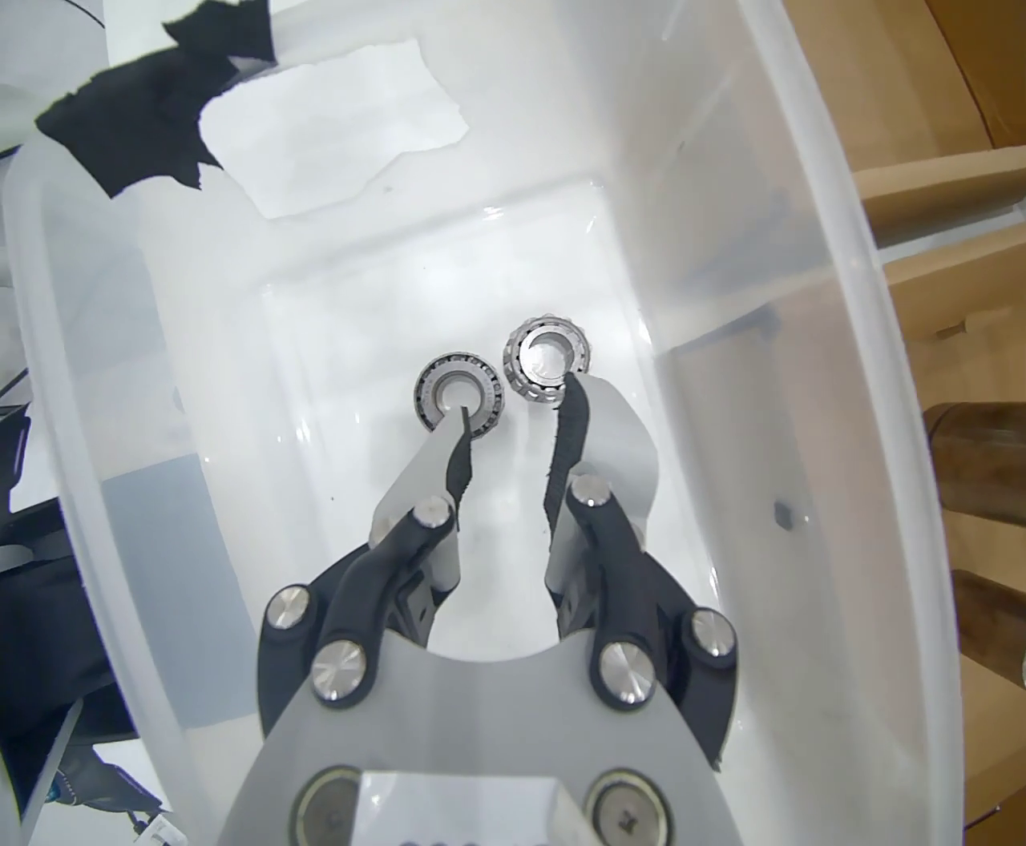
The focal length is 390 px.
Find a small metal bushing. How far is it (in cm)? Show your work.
Position in the image: (547, 348)
Edges: (513, 389), (575, 325)
Span in the image = √((575 − 513)² + (389 − 325)²) = 89 px
Actual span ≈ 3.8 cm
Depth = focal length × actual span ÷ span in the image = 390 × 3.8 ÷ 89 = 16.7 cm
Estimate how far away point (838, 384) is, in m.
0.088
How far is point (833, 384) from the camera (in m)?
0.090
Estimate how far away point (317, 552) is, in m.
0.180
